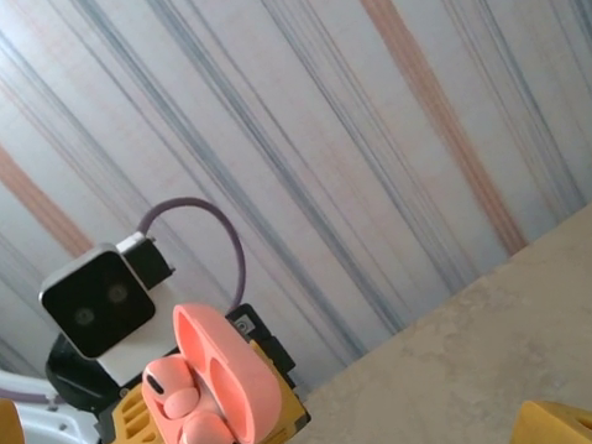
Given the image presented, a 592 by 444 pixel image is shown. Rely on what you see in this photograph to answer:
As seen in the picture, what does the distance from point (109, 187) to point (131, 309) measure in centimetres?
47.2

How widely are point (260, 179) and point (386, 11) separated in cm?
27.6

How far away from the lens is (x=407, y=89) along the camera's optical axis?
27.29 inches

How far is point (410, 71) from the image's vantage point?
68.6cm

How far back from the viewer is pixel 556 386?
50.9 cm

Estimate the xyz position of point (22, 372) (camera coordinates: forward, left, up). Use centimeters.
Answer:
(73.0, 43.4, -23.9)

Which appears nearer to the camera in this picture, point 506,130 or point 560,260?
point 560,260

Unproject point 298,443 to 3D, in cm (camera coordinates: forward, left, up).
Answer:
(65.8, -0.3, -30.5)

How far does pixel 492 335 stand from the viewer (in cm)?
61.5

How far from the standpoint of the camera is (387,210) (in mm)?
740

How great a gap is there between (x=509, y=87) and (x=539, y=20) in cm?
9.0

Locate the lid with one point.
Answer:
[234, 369]

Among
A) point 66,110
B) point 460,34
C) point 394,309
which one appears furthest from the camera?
point 394,309

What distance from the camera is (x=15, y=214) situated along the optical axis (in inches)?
25.90

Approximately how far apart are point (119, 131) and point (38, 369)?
1.316ft

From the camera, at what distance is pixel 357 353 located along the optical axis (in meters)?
0.801

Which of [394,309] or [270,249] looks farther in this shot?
[394,309]

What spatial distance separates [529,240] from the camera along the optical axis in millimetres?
790
